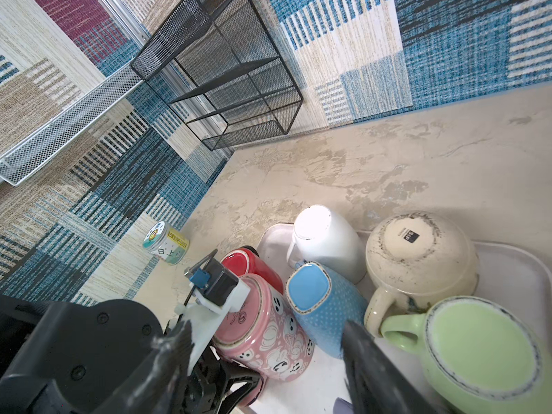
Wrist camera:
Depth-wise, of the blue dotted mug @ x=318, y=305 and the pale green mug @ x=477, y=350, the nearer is the pale green mug.
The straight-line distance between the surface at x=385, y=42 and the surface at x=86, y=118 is 71 centimeters.
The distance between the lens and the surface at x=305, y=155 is 61 centimeters.
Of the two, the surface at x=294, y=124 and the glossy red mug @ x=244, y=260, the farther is the surface at x=294, y=124.
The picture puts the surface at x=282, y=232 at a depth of 47 centimeters.
